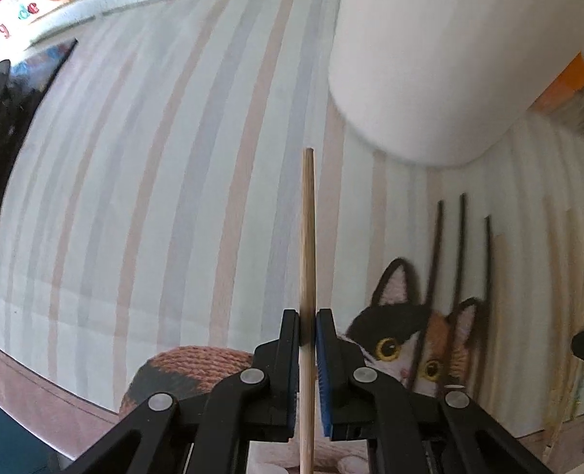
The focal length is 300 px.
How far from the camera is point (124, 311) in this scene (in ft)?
0.678

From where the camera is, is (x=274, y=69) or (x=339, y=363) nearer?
(x=339, y=363)

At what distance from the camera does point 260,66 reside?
0.825ft

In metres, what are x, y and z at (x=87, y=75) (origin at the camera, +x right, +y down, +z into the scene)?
(-0.247, -0.192, 0.253)

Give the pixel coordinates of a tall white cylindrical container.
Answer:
[423,33]

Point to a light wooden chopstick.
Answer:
[306,241]

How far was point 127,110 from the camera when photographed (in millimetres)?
244

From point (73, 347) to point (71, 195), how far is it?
0.464 ft

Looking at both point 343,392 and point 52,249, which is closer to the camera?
point 343,392

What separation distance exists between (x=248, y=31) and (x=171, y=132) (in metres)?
0.142

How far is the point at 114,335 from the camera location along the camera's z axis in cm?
20.0

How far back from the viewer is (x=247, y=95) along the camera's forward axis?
24.5 centimetres

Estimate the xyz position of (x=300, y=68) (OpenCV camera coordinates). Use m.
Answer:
(0.007, -0.160, 0.251)

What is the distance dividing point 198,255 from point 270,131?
11.7 cm

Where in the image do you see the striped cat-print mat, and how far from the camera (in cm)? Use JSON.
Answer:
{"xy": [147, 202], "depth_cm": 22.6}

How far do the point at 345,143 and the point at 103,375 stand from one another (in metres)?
0.281

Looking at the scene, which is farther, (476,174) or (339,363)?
(476,174)

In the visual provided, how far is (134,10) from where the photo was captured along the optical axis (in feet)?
0.860

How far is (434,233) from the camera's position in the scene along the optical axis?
225 mm

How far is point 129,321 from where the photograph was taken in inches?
8.07
